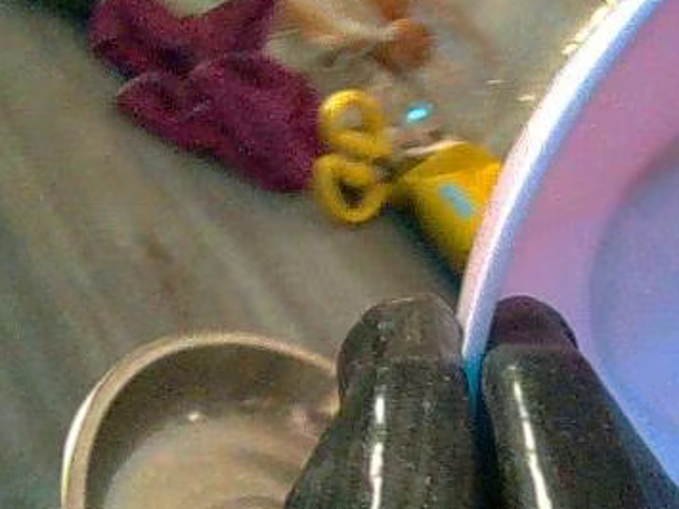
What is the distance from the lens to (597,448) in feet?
0.203

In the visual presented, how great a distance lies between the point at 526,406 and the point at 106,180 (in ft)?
0.950

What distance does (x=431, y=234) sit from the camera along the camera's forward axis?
0.491 m

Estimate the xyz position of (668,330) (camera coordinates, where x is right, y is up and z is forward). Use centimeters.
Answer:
(5.9, -1.3, 13.3)

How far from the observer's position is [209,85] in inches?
15.96

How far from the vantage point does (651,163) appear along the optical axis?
0.120 meters

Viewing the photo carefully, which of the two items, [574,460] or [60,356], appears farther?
[60,356]

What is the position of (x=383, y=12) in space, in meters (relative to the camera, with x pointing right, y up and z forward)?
(0.048, 0.257, 0.834)

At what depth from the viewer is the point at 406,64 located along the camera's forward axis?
743 millimetres

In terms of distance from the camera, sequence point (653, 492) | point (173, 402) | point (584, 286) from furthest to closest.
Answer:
point (173, 402), point (584, 286), point (653, 492)

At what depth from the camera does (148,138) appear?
379mm

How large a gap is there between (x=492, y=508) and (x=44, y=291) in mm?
218

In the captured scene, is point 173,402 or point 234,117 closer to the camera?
point 173,402

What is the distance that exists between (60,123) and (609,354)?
27.6 cm

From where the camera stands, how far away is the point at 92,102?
14.65 inches

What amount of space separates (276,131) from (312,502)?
357 mm

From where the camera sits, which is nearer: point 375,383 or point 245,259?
point 375,383

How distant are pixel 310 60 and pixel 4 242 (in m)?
0.367

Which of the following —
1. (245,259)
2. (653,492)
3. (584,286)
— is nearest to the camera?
(653,492)

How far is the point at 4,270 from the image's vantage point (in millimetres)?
251

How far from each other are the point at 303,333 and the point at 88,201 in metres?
0.102

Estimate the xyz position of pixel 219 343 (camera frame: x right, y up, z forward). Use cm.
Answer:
(-3.5, -2.6, 22.4)

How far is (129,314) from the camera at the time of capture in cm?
27.3
